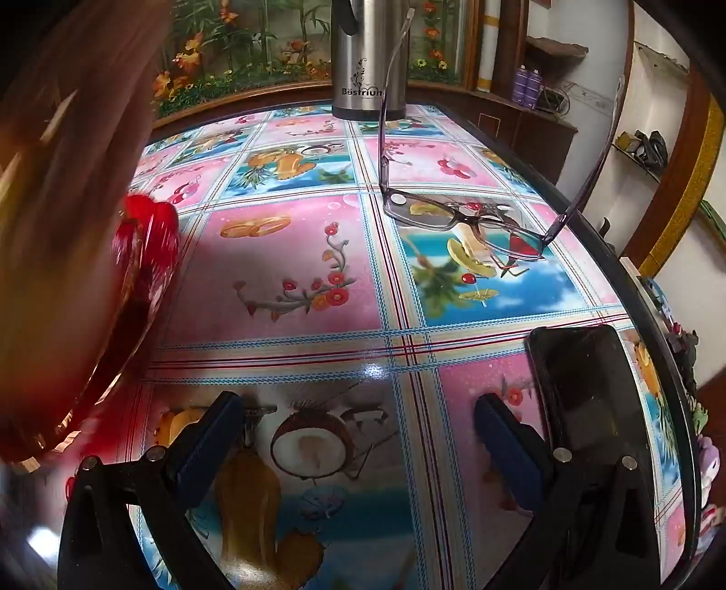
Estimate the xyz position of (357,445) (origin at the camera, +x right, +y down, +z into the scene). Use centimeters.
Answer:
(0.0, 5.4, 10.5)

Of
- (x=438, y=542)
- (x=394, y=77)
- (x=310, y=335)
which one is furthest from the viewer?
(x=394, y=77)

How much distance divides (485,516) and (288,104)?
2.235 ft

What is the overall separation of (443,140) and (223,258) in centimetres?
32.2

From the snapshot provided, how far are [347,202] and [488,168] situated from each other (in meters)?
0.186

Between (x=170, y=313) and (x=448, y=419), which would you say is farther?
(x=170, y=313)

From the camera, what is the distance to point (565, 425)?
0.099m

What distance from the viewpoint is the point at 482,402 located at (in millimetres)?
103

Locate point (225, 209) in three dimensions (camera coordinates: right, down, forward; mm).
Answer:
(-113, -88, 207)

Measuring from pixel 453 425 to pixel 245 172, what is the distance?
0.959 feet

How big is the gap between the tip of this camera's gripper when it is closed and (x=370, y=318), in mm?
36

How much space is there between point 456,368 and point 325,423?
6.5cm

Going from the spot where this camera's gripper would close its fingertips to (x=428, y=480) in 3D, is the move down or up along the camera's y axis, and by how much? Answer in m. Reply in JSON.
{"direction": "down", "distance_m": 0.031}

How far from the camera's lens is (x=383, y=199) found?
0.687 feet

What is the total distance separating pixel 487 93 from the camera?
94.6cm

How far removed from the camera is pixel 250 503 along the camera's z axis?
88mm

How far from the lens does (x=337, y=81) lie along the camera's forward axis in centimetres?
33.8

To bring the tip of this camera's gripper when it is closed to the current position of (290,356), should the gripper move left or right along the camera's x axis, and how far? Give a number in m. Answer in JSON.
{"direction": "left", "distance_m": 0.034}

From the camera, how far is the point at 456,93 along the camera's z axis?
36.39 inches

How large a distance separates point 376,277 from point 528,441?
0.385ft

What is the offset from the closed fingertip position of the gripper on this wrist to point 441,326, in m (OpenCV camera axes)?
(0.041, -0.029, 0.009)

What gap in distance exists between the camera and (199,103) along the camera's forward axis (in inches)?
32.71

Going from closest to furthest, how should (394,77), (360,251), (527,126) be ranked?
(360,251) → (394,77) → (527,126)

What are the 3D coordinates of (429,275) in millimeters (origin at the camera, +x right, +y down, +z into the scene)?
(42, -22, 160)

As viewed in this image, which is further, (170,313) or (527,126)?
(527,126)

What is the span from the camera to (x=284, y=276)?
16.0cm

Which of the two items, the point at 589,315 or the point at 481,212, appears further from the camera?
the point at 481,212
